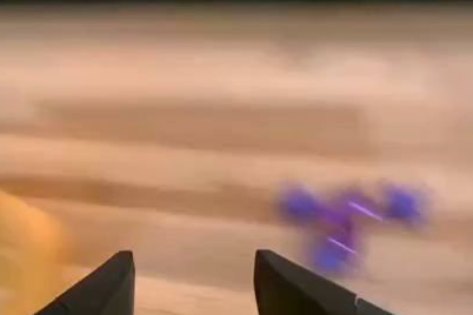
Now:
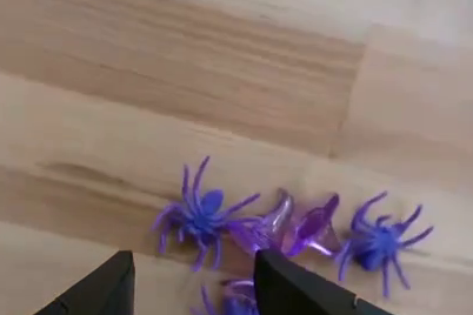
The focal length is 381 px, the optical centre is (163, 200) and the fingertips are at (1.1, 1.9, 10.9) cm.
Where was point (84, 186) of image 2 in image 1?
[232, 193]
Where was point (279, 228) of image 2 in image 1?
[345, 206]
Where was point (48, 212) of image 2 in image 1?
[217, 208]
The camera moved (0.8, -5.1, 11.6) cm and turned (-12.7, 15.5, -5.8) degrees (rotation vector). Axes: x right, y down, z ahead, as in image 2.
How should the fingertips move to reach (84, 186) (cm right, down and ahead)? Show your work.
In image 1: (232, 193)
Lens distortion: small
With the camera's turn undone = (232, 193) rotated by (12.7, -15.5, 5.8) degrees = (133, 109)
Shift in y = 109 - 186 = -77 px
Pixels from centre = 109 - 200 = -91 px
Depth = (focal length * move down - pixels from centre * move ahead) / shift = (381 * (-5.1) - (-91) * 11.6) / (-77) = (-1943.1 - (-1055.6)) / (-77) = -887.5 / (-77) = 11.5 cm
Right of the camera = (x - centre x) * depth / focal length = (84 - 163) * 11.5 / 381 = -2.4 cm
Down from the camera = (y - centre y) * depth / focal length = (186 - 200) * 11.5 / 381 = -0.4 cm
From the fingertips = (right, down, depth) - fingertips = (-2.4, -0.4, 11.5) - (1.1, 1.9, 10.9) = (-3.5, -2.3, 0.6) cm
If I closed now, would that point be between the fingertips? no
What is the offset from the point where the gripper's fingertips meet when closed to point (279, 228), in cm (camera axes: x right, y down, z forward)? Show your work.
In image 1: (345, 206)
Lens distortion: small
With the camera's turn undone = (345, 206) rotated by (12.7, -15.5, 5.8) degrees = (235, 135)
Shift in y = 135 - 228 = -93 px
Pixels from centre = 135 - 200 = -65 px
Depth = (focal length * move down - pixels from centre * move ahead) / shift = (381 * (-5.1) - (-65) * 11.6) / (-93) = (-1943.1 - (-754)) / (-93) = -1189.1 / (-93) = 12.8 cm
Right of the camera = (x - centre x) * depth / focal length = (279 - 163) * 12.8 / 381 = 3.9 cm
Down from the camera = (y - centre y) * depth / focal length = (228 - 200) * 12.8 / 381 = 0.9 cm
From the fingertips = (right, down, depth) - fingertips = (3.9, 0.9, 12.8) - (1.1, 1.9, 10.9) = (2.8, -1.0, 1.9) cm
If I closed now, would that point be between the fingertips? no
